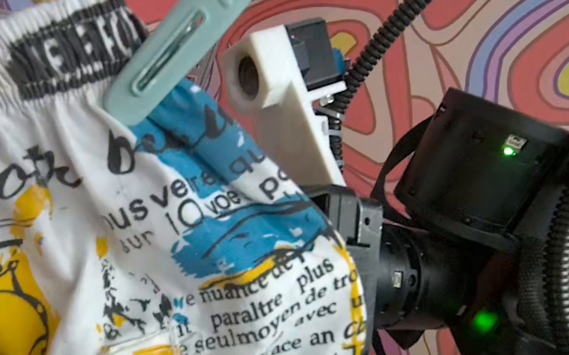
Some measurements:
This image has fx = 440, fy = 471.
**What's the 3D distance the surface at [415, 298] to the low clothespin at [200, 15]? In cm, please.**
19 cm

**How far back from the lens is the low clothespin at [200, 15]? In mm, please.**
110 mm

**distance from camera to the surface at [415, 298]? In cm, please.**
25 cm

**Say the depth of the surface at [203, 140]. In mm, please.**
115 mm

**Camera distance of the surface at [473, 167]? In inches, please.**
10 in

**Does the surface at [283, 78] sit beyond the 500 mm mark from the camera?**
No

